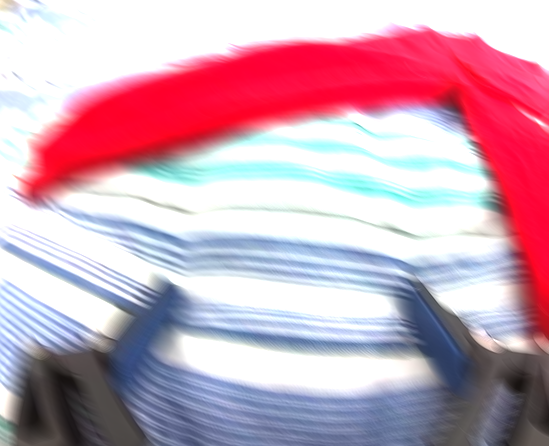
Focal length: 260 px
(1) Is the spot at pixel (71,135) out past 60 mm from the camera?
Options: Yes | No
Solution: Yes
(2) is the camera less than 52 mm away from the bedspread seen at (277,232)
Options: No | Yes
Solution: No
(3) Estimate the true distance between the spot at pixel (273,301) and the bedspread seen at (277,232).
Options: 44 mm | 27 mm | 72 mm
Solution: 27 mm
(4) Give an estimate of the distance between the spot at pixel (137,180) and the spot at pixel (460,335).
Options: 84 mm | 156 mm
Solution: 156 mm
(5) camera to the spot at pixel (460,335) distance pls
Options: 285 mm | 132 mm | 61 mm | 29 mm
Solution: 61 mm
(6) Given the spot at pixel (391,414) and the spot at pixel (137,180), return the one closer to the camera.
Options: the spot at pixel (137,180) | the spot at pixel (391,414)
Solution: the spot at pixel (391,414)
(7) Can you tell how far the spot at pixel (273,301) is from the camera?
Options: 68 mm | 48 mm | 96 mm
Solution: 96 mm
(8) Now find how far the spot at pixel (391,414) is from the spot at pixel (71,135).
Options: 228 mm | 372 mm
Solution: 228 mm
